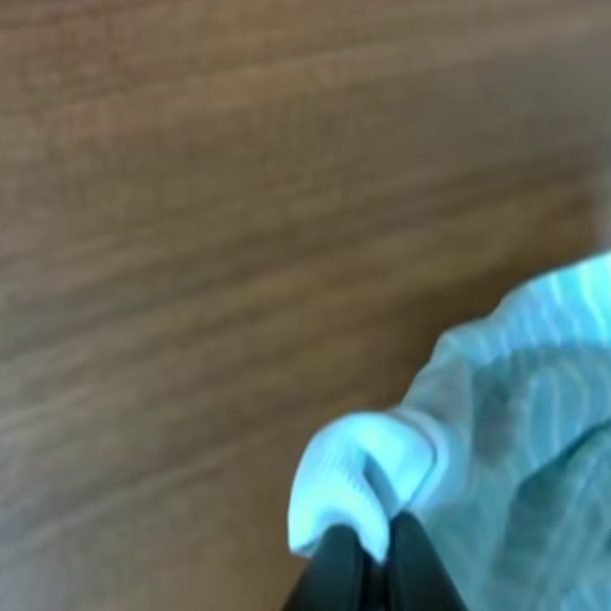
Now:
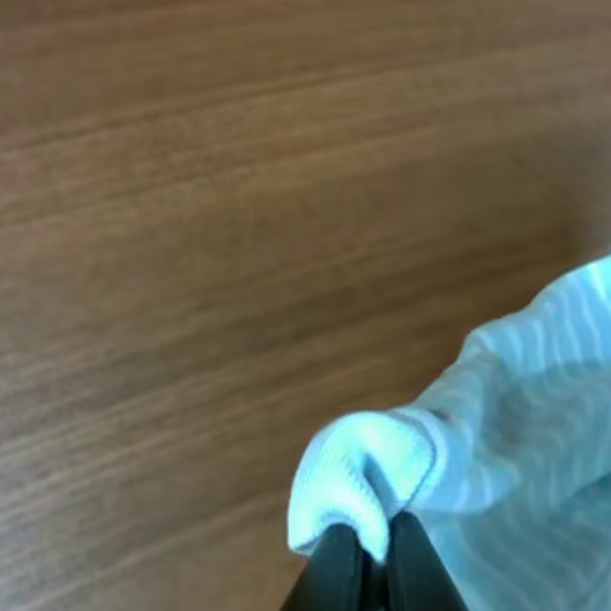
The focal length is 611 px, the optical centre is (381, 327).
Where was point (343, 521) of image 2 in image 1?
on the gripper
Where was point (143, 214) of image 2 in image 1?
[47, 135]
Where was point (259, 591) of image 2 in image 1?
[195, 564]
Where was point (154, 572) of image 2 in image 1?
[71, 547]
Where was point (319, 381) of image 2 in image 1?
[260, 328]
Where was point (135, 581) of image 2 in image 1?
[49, 559]
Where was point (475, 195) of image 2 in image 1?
[435, 120]
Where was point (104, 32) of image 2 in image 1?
out of view
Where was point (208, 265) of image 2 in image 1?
[128, 195]
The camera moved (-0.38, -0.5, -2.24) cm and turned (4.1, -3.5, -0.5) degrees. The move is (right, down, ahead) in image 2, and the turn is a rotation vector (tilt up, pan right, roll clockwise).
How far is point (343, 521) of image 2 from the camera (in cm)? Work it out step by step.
In image 1: it moves with the camera, so can't triangulate
Depth ≈ 8.8 cm
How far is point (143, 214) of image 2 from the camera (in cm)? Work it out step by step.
In image 1: (47, 135)
Lens distortion: small
With the camera's turn undone = (47, 135) rotated by (-4.1, 3.5, 0.5) degrees = (101, 184)
Disparity in x = 101 − 143 = -42 px
Pixels from centre = 101 − 381 = -280 px
Depth = (focal length × move right − pixels from centre × move ahead) / disparity = (611 × (-0.38) − (-280) × (-2.24)) / (-42) = (-232.18 − 627.2) / (-42) = -859.38 / (-42) = 20.5 cm
